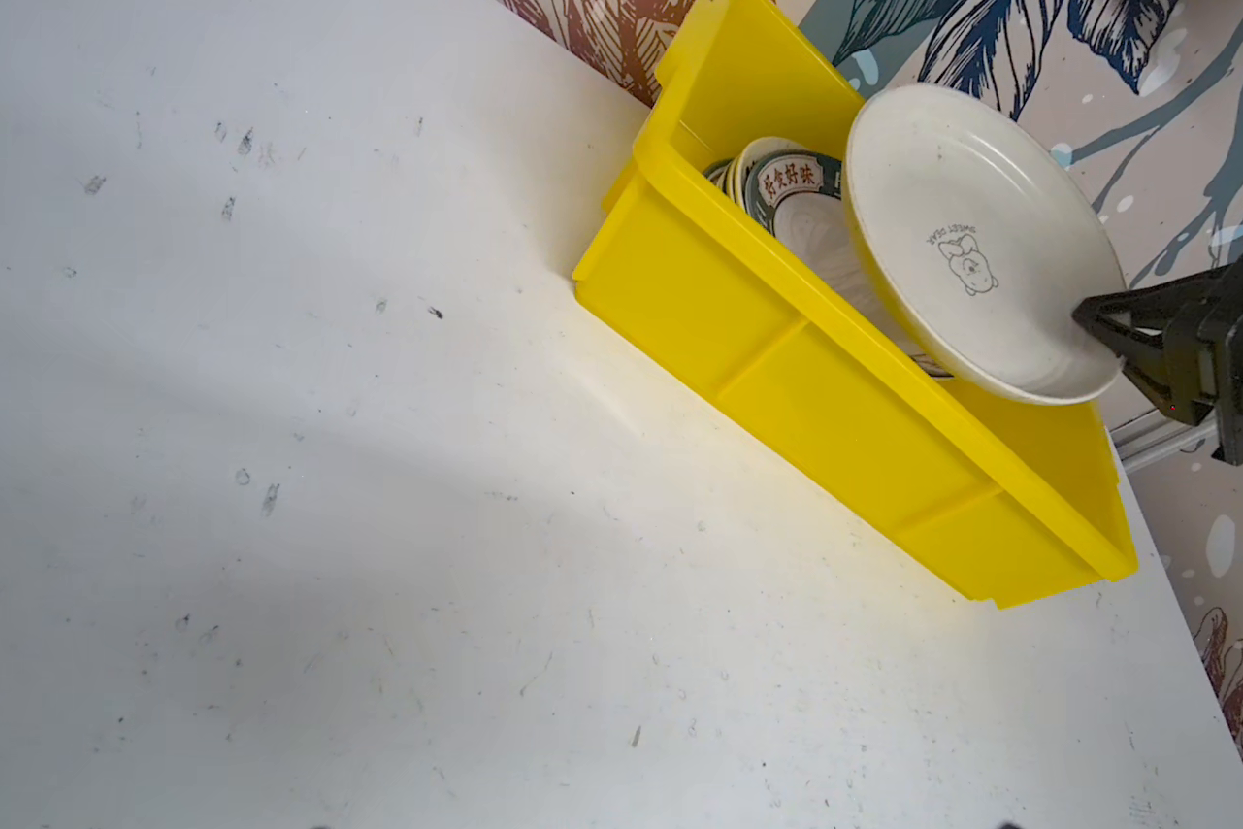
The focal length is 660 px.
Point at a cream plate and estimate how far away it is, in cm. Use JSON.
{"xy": [983, 238], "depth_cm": 39.9}
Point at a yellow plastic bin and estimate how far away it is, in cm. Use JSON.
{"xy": [976, 477], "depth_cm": 36.1}
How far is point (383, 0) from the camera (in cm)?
36.2
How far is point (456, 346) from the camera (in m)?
0.293
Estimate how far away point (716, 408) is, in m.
0.381
